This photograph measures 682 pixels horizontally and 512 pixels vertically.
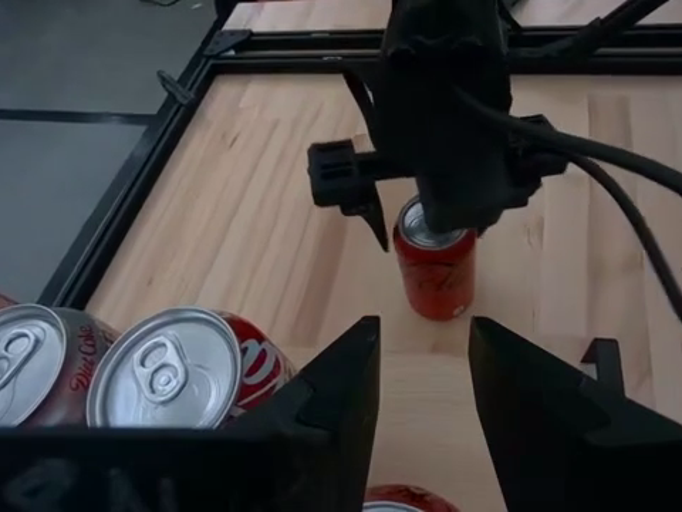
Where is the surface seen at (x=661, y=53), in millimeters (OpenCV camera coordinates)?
(391, -248, 522)

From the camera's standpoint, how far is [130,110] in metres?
2.24

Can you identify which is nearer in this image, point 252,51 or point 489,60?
point 489,60

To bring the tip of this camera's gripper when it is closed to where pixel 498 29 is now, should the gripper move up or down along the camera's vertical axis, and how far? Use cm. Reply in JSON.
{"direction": "up", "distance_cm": 11.4}

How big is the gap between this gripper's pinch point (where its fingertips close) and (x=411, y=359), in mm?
314

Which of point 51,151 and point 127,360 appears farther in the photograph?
point 51,151

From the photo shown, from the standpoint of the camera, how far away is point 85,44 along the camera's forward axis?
8.700ft

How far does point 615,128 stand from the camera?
49.4cm

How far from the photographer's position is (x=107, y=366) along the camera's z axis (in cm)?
16.5

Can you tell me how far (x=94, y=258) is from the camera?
0.54 meters

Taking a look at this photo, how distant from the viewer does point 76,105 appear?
2.35 m

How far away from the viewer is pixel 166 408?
0.15 metres

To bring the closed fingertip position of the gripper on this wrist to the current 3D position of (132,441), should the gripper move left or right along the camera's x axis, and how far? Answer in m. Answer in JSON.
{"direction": "left", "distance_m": 0.037}

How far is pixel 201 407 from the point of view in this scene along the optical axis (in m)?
0.15

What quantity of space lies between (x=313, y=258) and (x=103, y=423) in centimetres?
34.7

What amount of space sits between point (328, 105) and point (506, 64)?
46.0 cm

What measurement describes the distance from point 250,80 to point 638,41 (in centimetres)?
52.5

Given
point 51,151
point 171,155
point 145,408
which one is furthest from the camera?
point 51,151

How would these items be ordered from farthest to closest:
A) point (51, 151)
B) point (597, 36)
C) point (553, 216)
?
point (51, 151)
point (597, 36)
point (553, 216)

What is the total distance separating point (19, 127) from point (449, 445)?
2.67m

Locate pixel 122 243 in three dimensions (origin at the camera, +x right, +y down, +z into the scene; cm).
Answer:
(-25.4, -1.4, 56.6)

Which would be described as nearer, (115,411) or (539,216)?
(115,411)

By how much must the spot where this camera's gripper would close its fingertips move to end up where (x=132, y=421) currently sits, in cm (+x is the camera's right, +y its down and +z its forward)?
(-8.7, 3.3, 4.6)

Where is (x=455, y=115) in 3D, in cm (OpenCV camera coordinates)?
(5.3, -6.4, 20.6)

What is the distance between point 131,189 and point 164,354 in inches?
19.15

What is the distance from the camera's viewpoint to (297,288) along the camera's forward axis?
1.572 feet

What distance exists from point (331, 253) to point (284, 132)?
20.9 cm
